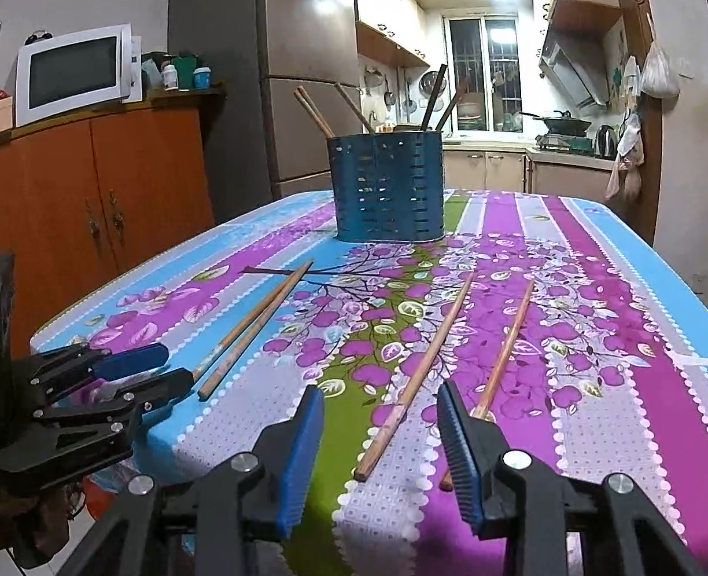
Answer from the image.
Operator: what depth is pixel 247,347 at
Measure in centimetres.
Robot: It's about 25.7 centimetres away.
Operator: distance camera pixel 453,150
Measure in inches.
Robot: Approximately 117.9 inches.
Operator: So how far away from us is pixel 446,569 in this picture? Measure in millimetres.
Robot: I'd say 101 millimetres.
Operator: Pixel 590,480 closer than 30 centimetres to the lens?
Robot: Yes
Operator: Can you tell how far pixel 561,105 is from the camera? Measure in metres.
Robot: Approximately 2.573 metres.
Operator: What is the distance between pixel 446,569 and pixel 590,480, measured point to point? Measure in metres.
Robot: Just about 0.077 metres.
